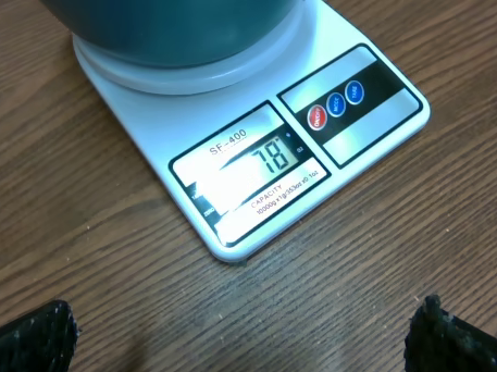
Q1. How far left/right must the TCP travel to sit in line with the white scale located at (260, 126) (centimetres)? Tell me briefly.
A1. Something like 0.7 cm to the right.

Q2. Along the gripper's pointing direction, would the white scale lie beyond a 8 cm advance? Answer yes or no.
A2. yes

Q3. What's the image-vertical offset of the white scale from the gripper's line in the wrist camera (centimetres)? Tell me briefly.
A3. A correction of 2.2 cm up.

